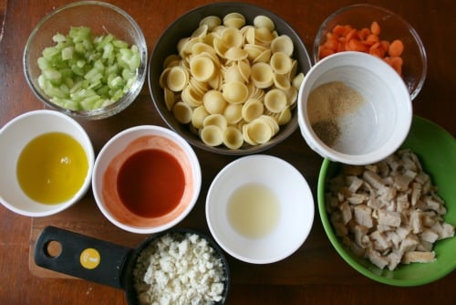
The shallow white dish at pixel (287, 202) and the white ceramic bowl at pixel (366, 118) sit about 99 mm from each other.
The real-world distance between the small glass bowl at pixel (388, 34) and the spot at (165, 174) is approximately 232 mm.
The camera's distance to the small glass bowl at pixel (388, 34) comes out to 571 mm.
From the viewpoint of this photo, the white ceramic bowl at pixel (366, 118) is 523 mm away.
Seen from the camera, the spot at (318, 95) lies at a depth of 519 mm.
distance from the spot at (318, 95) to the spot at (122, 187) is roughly 183 mm
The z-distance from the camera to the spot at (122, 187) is 553 mm.
